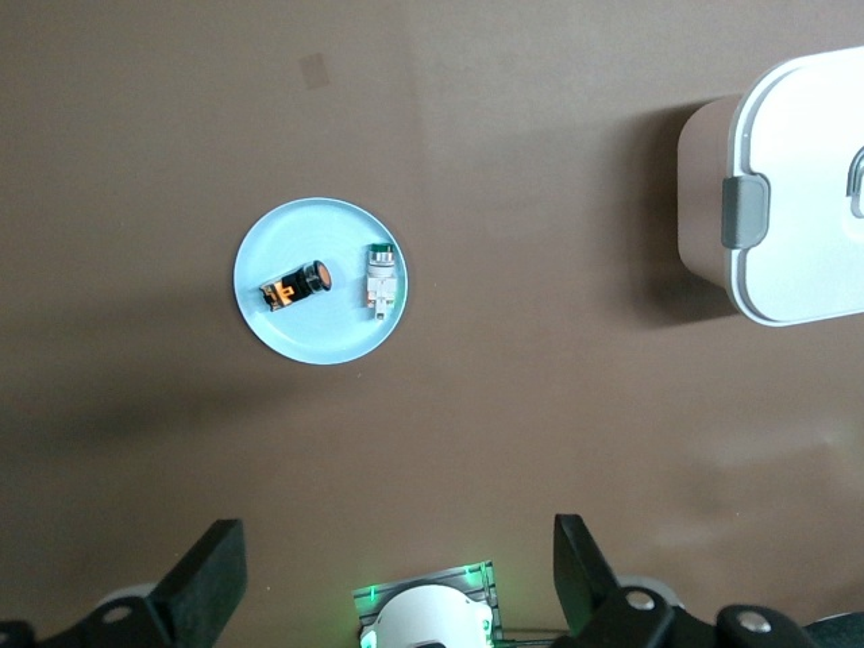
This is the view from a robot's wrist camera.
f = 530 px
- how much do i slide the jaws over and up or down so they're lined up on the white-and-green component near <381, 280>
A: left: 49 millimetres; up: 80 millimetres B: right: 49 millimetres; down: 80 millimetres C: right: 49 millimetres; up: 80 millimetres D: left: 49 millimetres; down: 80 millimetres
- A
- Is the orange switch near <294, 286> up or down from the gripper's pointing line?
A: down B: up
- B
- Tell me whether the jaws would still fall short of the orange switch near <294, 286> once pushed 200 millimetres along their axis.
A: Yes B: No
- A
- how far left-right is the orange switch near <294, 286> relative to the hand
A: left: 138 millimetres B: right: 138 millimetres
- A
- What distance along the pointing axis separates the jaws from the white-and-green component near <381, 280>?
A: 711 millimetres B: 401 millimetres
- B
